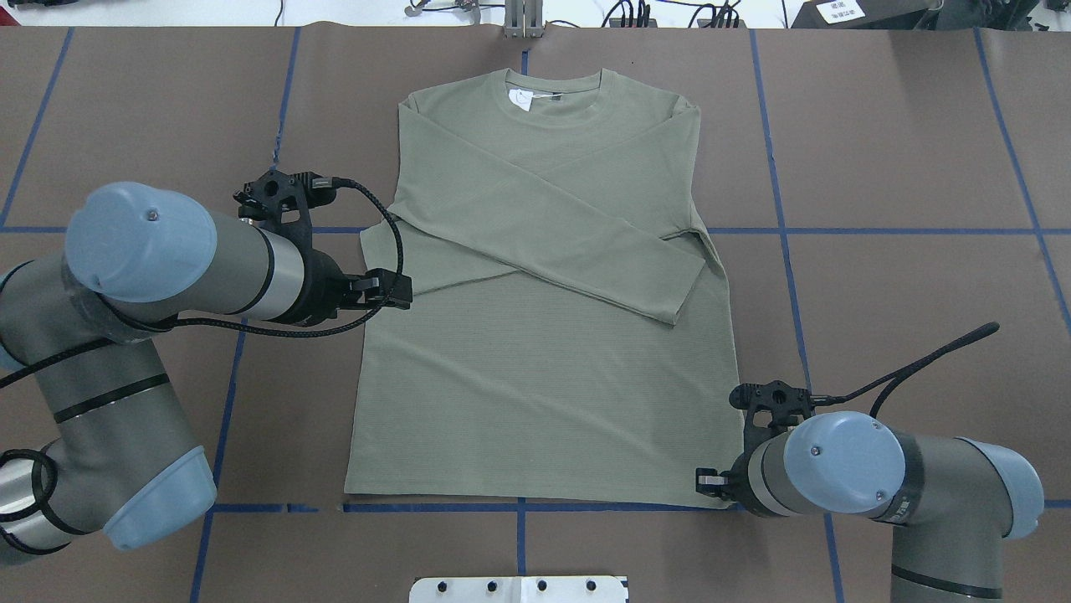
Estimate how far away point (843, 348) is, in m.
0.832
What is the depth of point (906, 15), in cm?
111.4
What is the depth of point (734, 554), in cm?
73.8
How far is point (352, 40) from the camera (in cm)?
102.7
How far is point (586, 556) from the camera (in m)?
0.737
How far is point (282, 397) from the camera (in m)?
0.803
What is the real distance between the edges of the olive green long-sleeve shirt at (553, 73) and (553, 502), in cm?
69.2
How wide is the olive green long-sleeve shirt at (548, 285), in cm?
53.5
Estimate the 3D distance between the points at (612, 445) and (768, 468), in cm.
27.8
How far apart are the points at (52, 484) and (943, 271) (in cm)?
107.5
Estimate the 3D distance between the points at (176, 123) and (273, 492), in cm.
63.3
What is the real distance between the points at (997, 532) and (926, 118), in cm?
77.3
